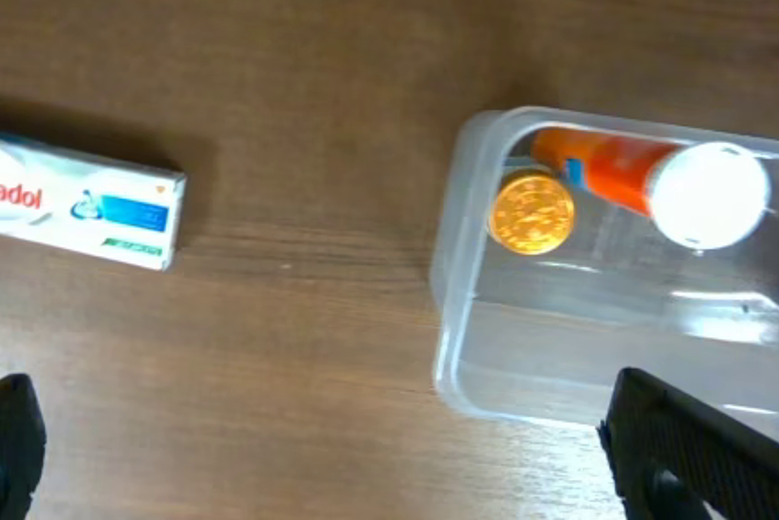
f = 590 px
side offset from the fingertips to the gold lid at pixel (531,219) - 0.093 meters to the right
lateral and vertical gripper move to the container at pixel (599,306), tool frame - 0.157 meters to the right, 0.135 meters down
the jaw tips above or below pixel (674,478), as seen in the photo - above
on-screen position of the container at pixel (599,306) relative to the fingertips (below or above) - above
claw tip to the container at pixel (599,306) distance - 0.293 meters
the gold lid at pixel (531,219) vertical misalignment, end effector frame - 0.057 meters down
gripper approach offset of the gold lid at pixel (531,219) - 0.168 meters
